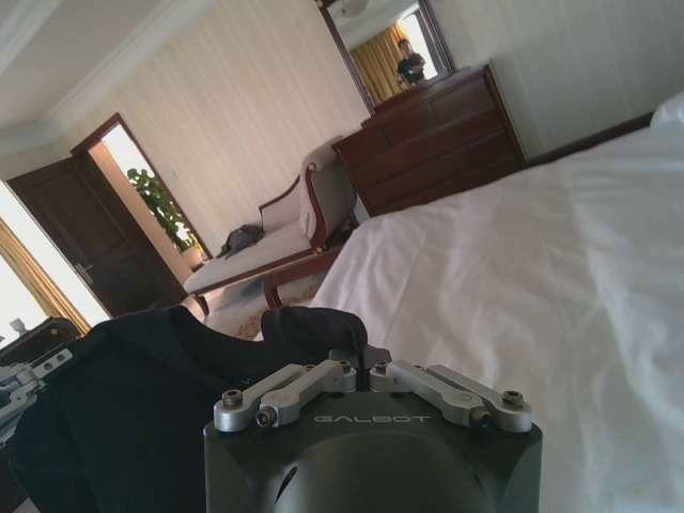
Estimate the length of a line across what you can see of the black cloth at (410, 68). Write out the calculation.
Real span: about 19.8 cm
Endpoints: (410, 55), (410, 83)
Span in pixels = 83 - 55 = 28 px
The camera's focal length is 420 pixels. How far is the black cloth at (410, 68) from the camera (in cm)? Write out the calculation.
Depth = focal length * real span / span in pixels = 420 * 19.8 / 28 = 297.0 cm
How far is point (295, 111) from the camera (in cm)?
356.1
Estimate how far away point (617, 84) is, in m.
2.738
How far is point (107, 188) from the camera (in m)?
4.800
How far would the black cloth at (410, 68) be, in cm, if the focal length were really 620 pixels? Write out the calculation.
Depth = focal length * real span / span in pixels = 620 * 19.8 / 28 = 438.4 cm
